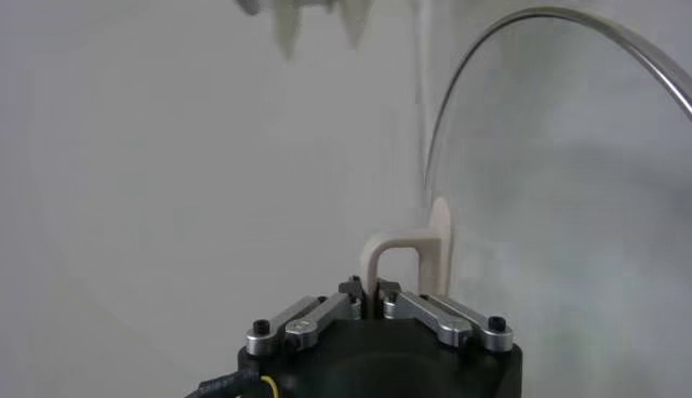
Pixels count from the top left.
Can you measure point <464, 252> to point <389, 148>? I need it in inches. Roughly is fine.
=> 9 inches
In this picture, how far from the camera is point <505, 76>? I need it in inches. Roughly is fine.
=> 12 inches
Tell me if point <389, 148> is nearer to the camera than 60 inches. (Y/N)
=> Y
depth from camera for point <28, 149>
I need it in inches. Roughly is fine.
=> 22 inches
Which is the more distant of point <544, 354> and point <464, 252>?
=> Point <464, 252>
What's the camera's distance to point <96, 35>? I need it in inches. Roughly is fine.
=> 21 inches
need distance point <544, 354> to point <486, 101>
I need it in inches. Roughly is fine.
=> 9 inches
